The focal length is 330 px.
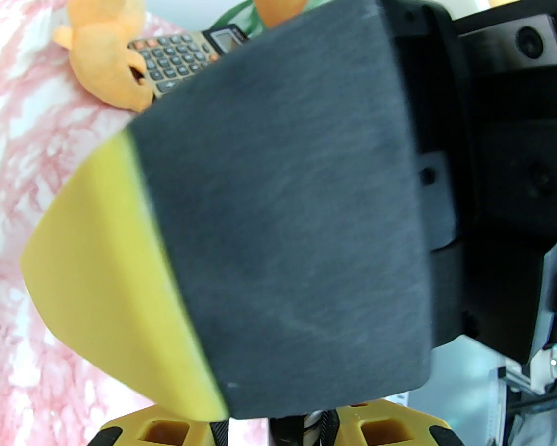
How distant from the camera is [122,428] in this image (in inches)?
2.29

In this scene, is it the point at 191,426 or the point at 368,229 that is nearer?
the point at 368,229

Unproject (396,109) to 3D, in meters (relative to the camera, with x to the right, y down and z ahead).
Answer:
(0.013, -0.013, 0.033)

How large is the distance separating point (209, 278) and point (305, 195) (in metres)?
0.01

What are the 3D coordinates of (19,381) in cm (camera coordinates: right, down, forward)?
(-19.9, 12.0, 16.6)

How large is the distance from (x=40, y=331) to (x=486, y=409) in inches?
29.64

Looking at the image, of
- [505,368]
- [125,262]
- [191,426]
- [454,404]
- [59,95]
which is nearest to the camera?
[125,262]

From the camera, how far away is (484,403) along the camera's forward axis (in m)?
0.49

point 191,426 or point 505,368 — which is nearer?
point 191,426

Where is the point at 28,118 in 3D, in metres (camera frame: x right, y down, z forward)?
(-0.260, -0.113, 0.252)

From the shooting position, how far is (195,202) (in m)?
0.03

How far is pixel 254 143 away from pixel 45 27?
49.6cm

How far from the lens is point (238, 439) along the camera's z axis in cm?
24.8

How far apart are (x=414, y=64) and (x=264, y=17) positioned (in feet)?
1.69

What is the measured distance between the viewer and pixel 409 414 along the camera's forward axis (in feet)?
0.22

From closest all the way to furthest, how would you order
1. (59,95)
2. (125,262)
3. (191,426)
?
(125,262), (191,426), (59,95)

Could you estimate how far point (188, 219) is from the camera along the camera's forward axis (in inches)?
1.22

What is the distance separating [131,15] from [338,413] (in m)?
0.42

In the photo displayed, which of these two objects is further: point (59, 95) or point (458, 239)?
point (59, 95)

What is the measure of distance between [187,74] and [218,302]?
412 mm

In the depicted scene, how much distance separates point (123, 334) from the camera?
0.04 meters

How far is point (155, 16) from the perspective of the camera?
1.401 ft

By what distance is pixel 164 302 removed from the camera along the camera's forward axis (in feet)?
0.10
